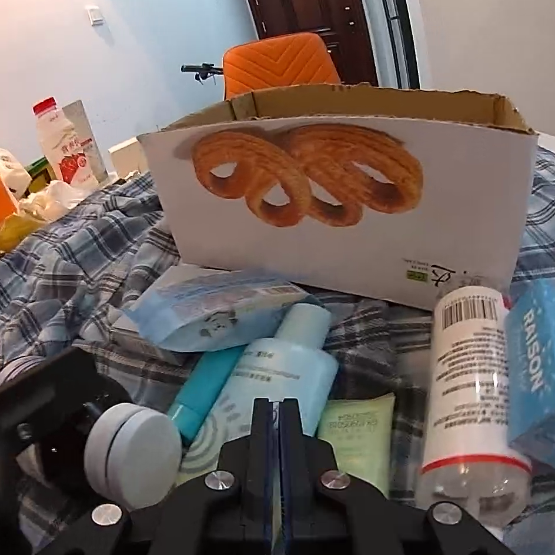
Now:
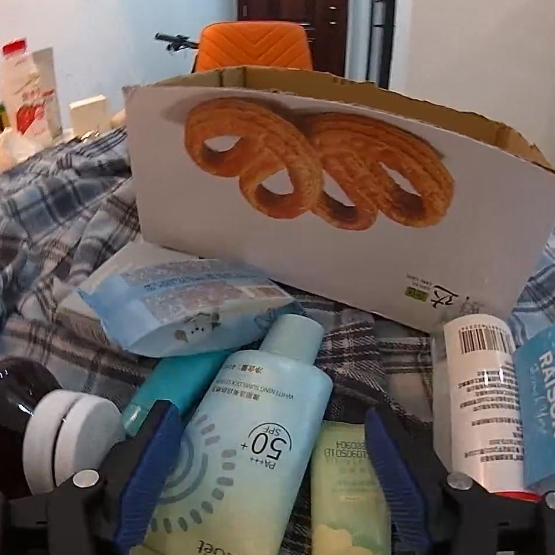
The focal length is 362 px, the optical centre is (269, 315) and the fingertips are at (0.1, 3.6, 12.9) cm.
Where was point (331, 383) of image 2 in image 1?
[337, 363]
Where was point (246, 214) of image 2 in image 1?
[258, 228]
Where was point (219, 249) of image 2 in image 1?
[244, 262]
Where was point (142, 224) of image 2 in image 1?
[180, 249]
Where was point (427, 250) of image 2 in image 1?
[415, 232]
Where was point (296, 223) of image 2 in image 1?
[298, 228]
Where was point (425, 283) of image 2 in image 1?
[423, 264]
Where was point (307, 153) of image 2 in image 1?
[292, 165]
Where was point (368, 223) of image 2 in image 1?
[357, 218]
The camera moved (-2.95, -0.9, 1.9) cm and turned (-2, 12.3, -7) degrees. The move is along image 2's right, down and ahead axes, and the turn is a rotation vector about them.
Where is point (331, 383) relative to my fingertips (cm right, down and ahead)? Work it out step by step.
In image 1: (337, 363)
Lens distortion: small
Corrected for the turn = (337, 363) rotated by (2, -12.3, 7) degrees = (253, 353)
Disparity in x = 253 − 331 = -78 px
Pixels from centre = 253 − 269 = -16 px
Depth = (focal length × move right − pixels from centre × move ahead) / disparity = (362 × (-2.95) − (-16) × 1.9) / (-78) = (-1067.9 − (-30.4)) / (-78) = -1037.5 / (-78) = 13.3 cm
Right of the camera = (x − centre x) × depth / focal length = (331 − 269) × 13.3 / 362 = 2.3 cm
Down from the camera = (y − centre y) × depth / focal length = (383 − 315) × 13.3 / 362 = 2.5 cm
Offset = (right, down, depth) − fingertips = (2.3, 2.5, 13.3) − (0.1, 3.6, 12.9) = (2.2, -1.1, 0.4) cm
Between the fingers? maybe
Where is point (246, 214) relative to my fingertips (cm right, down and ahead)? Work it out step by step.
In image 1: (258, 228)
Lens distortion: small
Corrected for the turn = (258, 228) rotated by (2, -12.3, 7) degrees = (190, 206)
Disparity in x = 190 − 246 = -56 px
Pixels from centre = 190 − 269 = -79 px
Depth = (focal length × move right − pixels from centre × move ahead) / disparity = (362 × (-2.95) − (-79) × 1.9) / (-56) = (-1067.9 − (-150.1)) / (-56) = -917.8 / (-56) = 16.4 cm
Right of the camera = (x − centre x) × depth / focal length = (246 − 269) × 16.4 / 362 = -1.0 cm
Down from the camera = (y − centre y) × depth / focal length = (214 − 315) × 16.4 / 362 = -4.6 cm
Offset = (right, down, depth) − fingertips = (-1.0, -4.6, 16.4) − (0.1, 3.6, 12.9) = (-1.1, -8.2, 3.5) cm
Between the fingers? no
